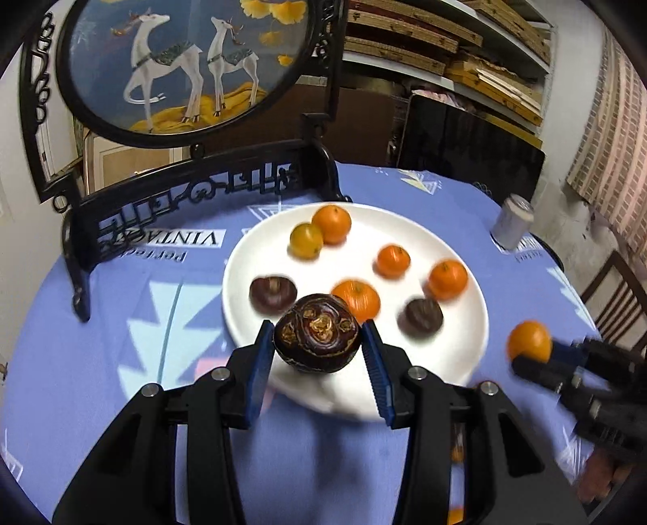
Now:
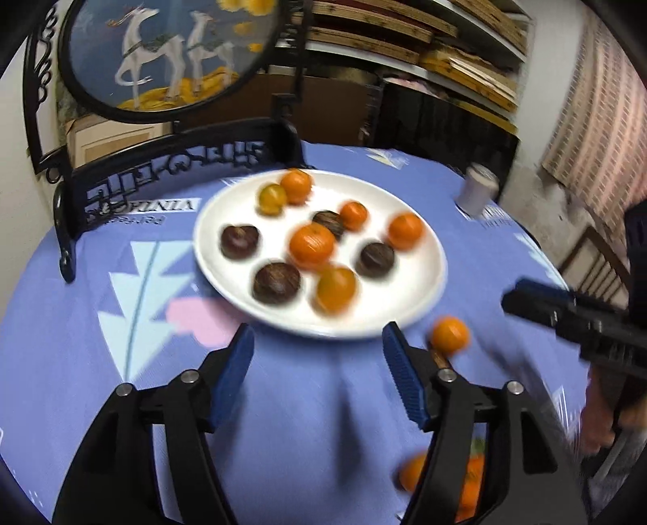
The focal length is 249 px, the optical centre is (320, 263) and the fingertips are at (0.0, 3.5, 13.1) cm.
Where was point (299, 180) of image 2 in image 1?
[335, 218]
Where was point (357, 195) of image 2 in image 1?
[395, 232]
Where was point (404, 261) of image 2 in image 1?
[447, 313]
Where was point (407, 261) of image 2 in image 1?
[450, 313]
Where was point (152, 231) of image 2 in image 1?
[173, 269]
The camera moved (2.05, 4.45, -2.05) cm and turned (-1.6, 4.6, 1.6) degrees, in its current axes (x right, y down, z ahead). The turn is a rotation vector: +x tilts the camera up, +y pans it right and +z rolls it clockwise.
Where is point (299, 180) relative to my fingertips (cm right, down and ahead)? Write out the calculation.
Match in image 1: (335, 218)
Lens distortion: too large to triangulate
Depth by eye ≈ 29.4 cm
Right of the camera ≈ -2.6 cm
Down from the camera ≈ -10.3 cm
From the fingertips = (right, down, depth) − fingertips = (-2.6, -10.3, 29.4) − (0.0, 3.5, 13.1) = (-2.6, -13.8, 16.3) cm
Would the fingertips close on that exact spot? no
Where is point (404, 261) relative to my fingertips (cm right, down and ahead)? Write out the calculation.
Match in image 1: (447, 313)
Lens distortion: too large to triangulate
Depth by eye ≈ 26.5 cm
Right of the camera ≈ 9.3 cm
Down from the camera ≈ -0.3 cm
From the fingertips = (right, down, depth) − fingertips = (9.3, -0.3, 26.5) − (0.0, 3.5, 13.1) = (9.3, -3.8, 13.4) cm
Would the fingertips close on that exact spot? no
